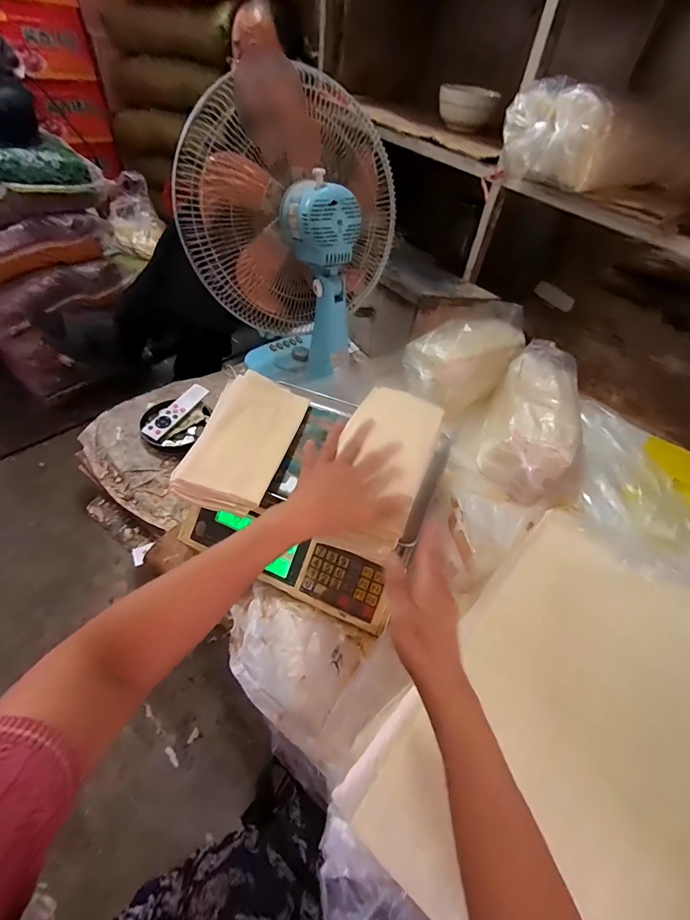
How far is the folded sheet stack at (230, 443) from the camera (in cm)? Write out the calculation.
Opposite edges: (267, 378), (200, 507)
True size across the line of sight ~ 22.2 cm
Size in pixels = sqrt((267 - 200)**2 + (507 - 378)**2) = 145 px
Focal length ~ 400 px
Distance from the camera = focal length * true size / size in pixels = 400 * 22.2 / 145 = 61.2 cm
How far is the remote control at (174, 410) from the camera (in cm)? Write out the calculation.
Opposite edges: (146, 438), (201, 386)
True size across the line of sight ~ 15.1 cm
Size in pixels = sqrt((201 - 146)**2 + (438 - 386)**2) = 76 px
Distance from the camera = focal length * true size / size in pixels = 400 * 15.1 / 76 = 79.5 cm
